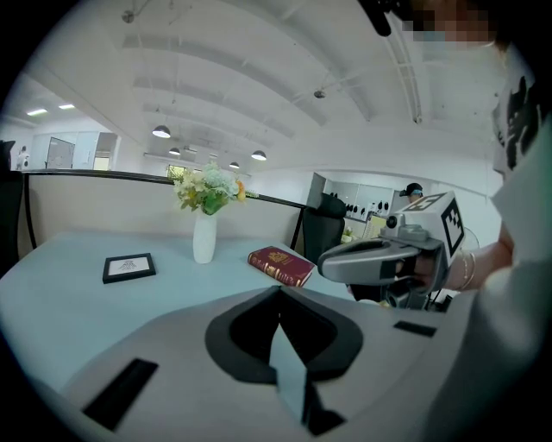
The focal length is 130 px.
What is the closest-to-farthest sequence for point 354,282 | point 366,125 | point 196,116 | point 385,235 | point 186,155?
point 354,282, point 385,235, point 366,125, point 196,116, point 186,155

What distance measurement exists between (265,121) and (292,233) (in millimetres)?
4059

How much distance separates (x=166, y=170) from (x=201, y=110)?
2.975m

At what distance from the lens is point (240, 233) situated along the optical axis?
744mm

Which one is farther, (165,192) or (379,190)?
(379,190)

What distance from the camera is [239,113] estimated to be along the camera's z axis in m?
3.110

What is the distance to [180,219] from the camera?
54.1cm

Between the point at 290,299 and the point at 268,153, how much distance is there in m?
5.633

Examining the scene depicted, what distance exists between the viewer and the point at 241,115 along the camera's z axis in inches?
125.37

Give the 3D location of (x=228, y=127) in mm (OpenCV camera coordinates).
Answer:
(-1639, -3248, 3715)

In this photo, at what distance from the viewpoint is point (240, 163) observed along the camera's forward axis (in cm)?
540.8

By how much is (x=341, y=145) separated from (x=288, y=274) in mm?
3834

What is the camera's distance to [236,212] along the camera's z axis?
0.696 meters

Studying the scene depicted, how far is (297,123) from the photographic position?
3.370 meters

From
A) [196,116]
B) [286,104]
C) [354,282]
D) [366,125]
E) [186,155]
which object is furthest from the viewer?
[186,155]

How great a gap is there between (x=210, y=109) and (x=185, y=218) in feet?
14.246

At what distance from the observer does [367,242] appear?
0.158 m

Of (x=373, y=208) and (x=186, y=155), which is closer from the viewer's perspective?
(x=373, y=208)

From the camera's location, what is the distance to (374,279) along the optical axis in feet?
0.309

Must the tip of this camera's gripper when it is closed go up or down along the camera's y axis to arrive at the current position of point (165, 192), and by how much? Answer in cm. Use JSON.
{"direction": "up", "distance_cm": 18.8}

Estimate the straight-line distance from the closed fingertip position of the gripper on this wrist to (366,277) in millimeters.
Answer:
75

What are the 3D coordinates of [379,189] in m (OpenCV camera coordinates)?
(3.538, -1.115, 3.669)

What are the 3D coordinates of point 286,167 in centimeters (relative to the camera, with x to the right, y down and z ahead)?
(37.8, -192.4, 438.7)

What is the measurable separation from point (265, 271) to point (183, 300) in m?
0.275

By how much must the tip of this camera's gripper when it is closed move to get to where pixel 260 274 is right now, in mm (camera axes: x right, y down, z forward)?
(-65, 132, 331)

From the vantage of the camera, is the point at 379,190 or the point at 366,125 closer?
the point at 366,125

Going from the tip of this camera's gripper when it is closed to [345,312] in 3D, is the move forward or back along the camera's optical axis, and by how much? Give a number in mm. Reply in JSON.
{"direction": "back", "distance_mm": 49}
